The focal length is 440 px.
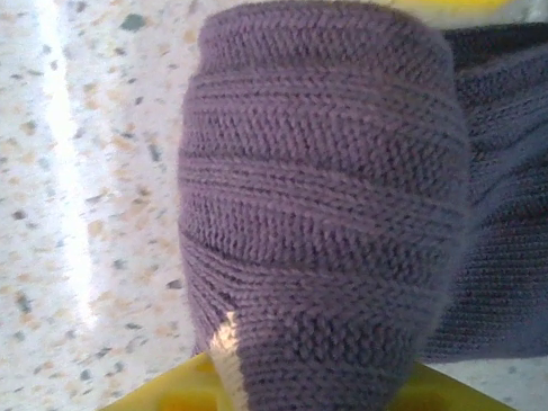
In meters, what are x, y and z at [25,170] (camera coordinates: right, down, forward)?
(-0.058, -0.008, 0.105)

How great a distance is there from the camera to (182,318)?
115 mm

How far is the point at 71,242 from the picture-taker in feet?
0.359

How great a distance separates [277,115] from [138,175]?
58mm

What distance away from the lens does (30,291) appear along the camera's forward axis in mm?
112

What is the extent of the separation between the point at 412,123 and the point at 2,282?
0.105m

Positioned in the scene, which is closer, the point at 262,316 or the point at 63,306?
the point at 262,316

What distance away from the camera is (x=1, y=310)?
0.371ft

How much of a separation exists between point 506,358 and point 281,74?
99 millimetres

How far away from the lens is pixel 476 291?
0.101m

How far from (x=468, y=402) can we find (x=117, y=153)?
0.088 meters

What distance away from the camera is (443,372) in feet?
0.401

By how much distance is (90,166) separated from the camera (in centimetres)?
10.5

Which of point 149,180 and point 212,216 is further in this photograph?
point 149,180

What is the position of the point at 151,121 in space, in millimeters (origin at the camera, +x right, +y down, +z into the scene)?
(-28, -19, 103)

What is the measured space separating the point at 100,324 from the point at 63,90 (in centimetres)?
5.8

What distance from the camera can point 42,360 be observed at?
117 millimetres

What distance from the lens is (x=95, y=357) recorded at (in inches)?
4.62

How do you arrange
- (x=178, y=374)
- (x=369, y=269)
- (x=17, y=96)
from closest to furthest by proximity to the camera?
(x=369, y=269), (x=178, y=374), (x=17, y=96)

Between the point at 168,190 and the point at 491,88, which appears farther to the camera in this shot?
the point at 168,190

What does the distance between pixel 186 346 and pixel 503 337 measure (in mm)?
81

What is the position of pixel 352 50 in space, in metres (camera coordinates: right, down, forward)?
(0.010, -0.020, 0.057)

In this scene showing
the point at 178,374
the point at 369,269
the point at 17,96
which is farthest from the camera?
the point at 17,96
